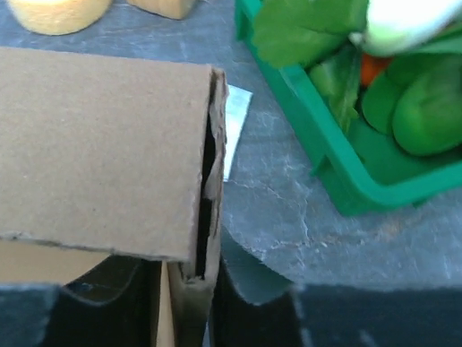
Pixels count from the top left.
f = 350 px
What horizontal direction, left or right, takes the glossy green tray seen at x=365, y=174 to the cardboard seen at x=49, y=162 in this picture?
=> left
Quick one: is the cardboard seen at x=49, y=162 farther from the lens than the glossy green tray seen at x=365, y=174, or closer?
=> closer
